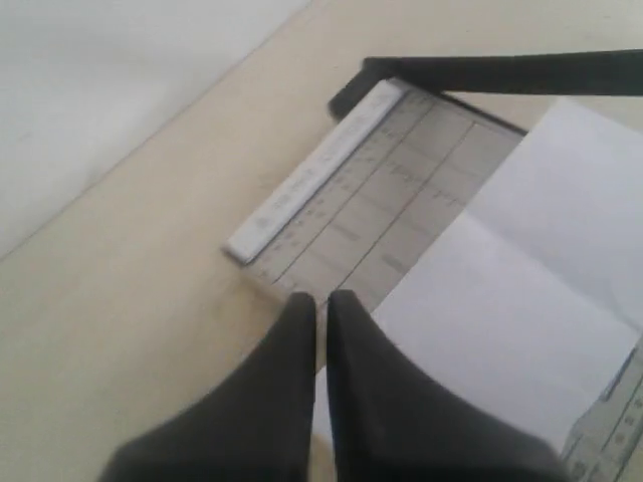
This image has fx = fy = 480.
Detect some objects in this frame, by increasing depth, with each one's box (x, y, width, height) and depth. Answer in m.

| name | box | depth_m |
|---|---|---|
| white paper sheet | [374, 101, 269, 349] | 0.261 |
| gray paper cutter | [224, 79, 419, 403] | 0.299 |

